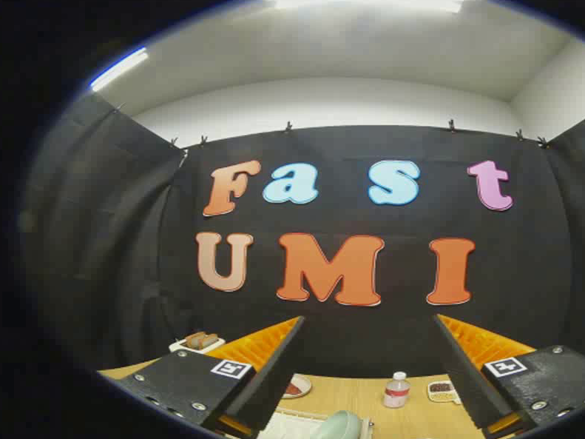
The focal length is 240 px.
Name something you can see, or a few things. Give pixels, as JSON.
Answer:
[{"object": "white dish rack", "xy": [287, 430]}, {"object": "small water bottle", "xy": [396, 391]}, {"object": "pale green plate", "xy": [335, 431]}, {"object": "wooden table", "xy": [413, 419]}]

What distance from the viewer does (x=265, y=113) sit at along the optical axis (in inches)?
63.75

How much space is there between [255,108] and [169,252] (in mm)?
1288

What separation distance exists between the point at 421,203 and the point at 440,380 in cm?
74.6

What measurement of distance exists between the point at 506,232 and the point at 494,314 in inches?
14.38

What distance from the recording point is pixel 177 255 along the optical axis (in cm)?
105.2

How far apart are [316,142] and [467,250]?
2.552 feet

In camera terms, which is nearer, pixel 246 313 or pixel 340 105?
pixel 246 313

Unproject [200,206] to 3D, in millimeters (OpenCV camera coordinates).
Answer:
(-440, -76, 1091)

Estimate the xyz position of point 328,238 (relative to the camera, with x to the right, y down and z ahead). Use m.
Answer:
(0.126, 0.077, 0.839)

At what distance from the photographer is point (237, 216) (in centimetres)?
100.2

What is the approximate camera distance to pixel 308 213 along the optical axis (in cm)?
89.6

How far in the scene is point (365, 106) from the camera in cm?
147.0

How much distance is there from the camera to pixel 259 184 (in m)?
1.013

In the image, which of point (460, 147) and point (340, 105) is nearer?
point (460, 147)

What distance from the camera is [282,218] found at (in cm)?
92.6

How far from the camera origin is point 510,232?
0.622 metres
